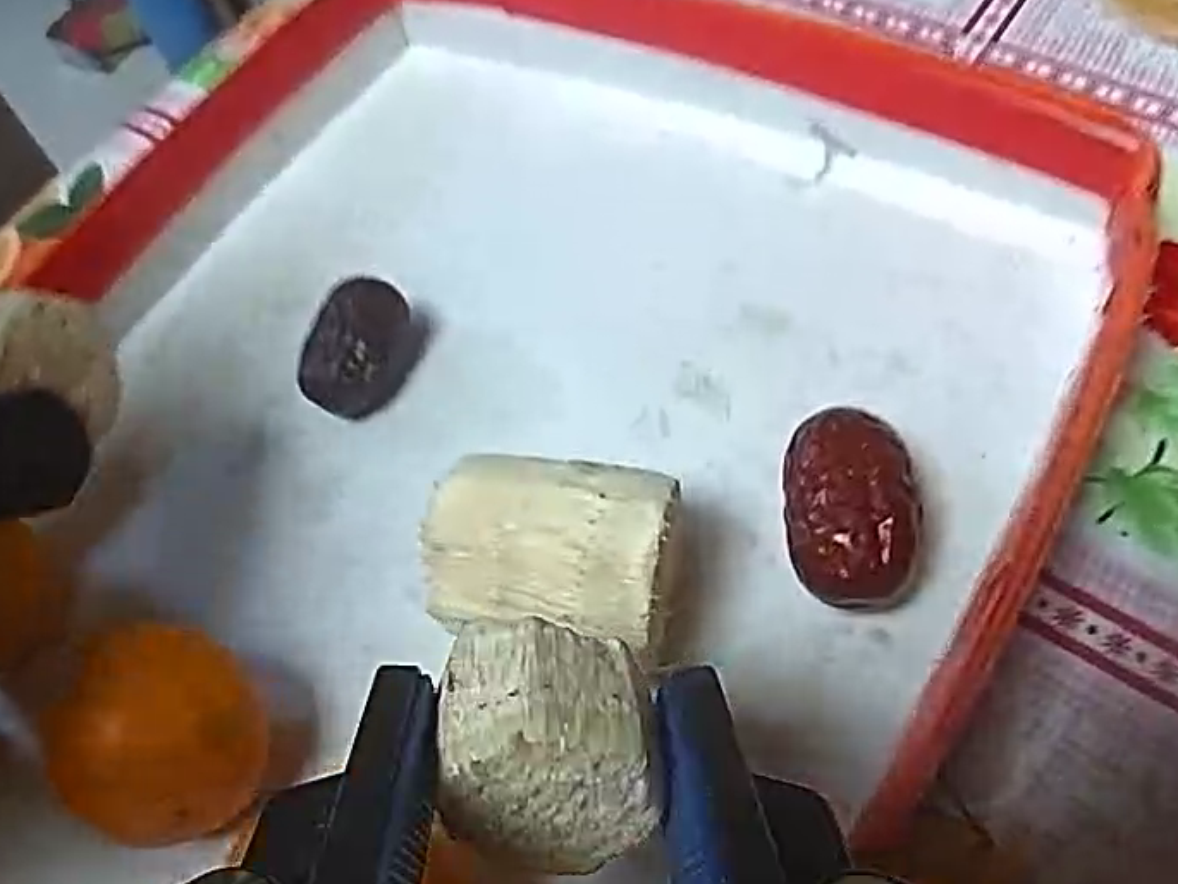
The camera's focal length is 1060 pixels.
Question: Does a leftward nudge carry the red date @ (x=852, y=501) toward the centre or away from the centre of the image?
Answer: toward the centre

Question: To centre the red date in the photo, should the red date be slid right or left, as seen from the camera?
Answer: left

